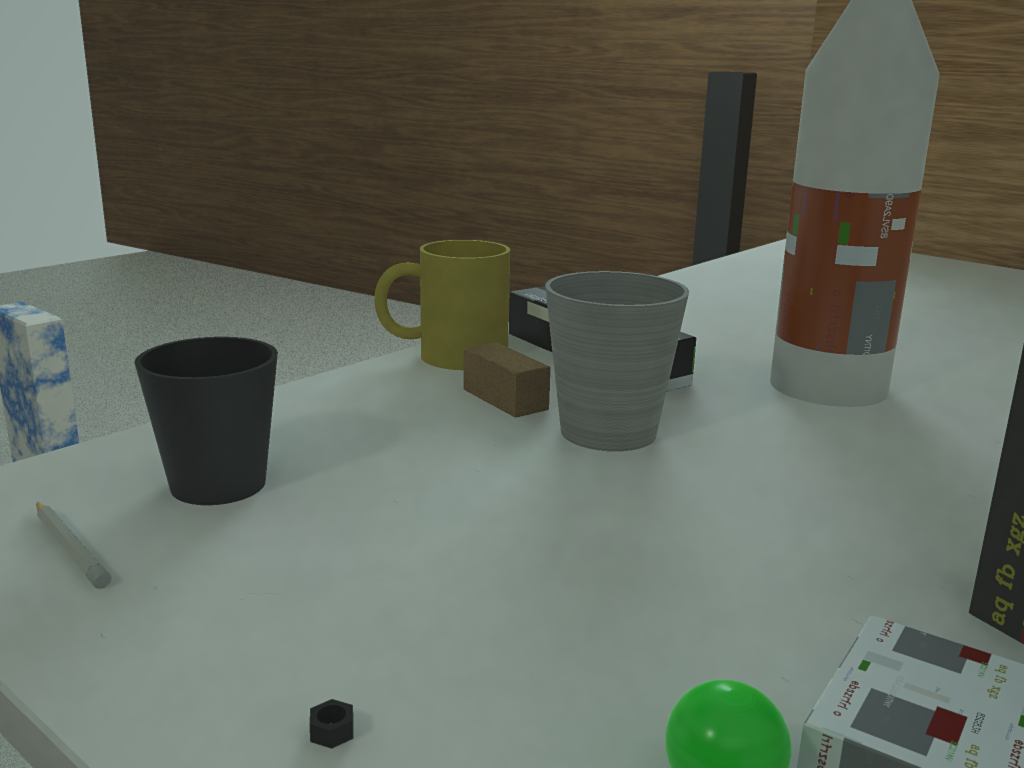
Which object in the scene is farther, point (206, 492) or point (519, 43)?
point (519, 43)

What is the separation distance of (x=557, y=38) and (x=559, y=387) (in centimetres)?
321.5

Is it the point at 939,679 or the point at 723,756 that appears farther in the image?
the point at 939,679

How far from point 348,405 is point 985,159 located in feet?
2.87

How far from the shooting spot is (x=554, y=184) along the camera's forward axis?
3764 millimetres

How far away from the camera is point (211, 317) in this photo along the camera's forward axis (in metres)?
4.05

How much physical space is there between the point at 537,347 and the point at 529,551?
353mm

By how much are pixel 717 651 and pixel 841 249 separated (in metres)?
0.36

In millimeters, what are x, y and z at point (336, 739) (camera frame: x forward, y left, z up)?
(365, 65, -132)

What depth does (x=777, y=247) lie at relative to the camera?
126.8cm

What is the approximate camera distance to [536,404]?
2.268ft

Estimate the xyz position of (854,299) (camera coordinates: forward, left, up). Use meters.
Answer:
(0.693, -0.241, 0.060)

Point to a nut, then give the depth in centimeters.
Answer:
(325, 726), 36.4 centimeters

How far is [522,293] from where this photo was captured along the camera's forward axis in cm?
85.6

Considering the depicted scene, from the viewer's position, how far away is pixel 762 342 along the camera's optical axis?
2.848 ft

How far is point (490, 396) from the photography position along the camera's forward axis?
2.314 ft

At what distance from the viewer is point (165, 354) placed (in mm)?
566

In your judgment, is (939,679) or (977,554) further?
(977,554)
